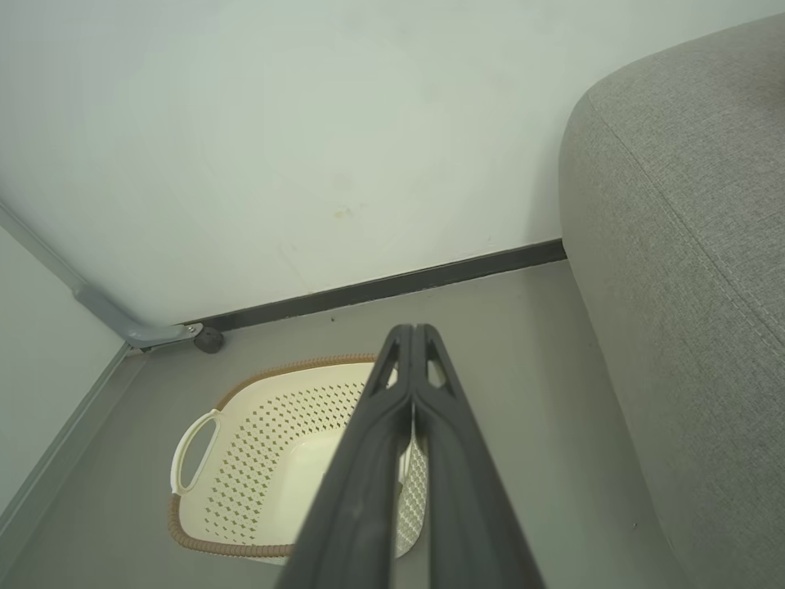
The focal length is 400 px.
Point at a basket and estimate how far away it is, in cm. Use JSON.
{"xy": [238, 510], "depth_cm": 54.8}
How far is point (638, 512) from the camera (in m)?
0.447
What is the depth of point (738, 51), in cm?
34.6
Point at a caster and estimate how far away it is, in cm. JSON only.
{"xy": [209, 340], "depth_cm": 89.4}
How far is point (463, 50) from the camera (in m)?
0.523
